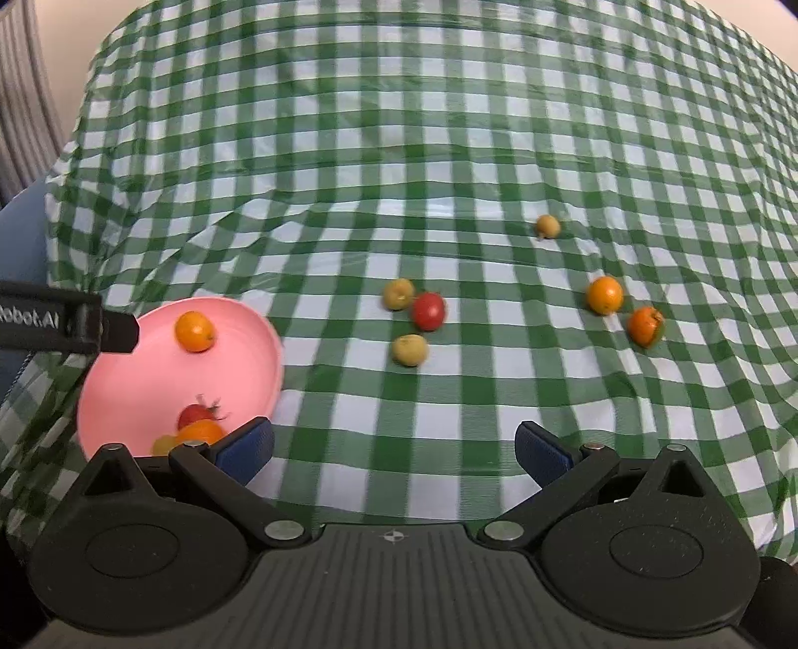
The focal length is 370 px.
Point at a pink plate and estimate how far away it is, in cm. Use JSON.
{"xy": [134, 397], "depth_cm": 27.0}
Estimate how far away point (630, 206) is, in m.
0.415
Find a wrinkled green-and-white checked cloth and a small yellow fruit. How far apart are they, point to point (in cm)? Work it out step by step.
Wrinkled green-and-white checked cloth: at (289, 156), depth ~ 47.3 cm
Small yellow fruit: at (408, 350), depth ~ 29.2 cm
Gap across the image ~ 31.0 cm
Depth gap = 47.3 - 29.2 = 18.1 cm
Distance = sqrt(gap across the image**2 + depth gap**2) = sqrt(31.0**2 + 18.1**2) = 35.9 cm
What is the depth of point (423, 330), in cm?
32.1
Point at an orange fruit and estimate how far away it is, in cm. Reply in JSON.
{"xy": [605, 294], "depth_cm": 32.0}
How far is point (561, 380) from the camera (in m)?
0.282
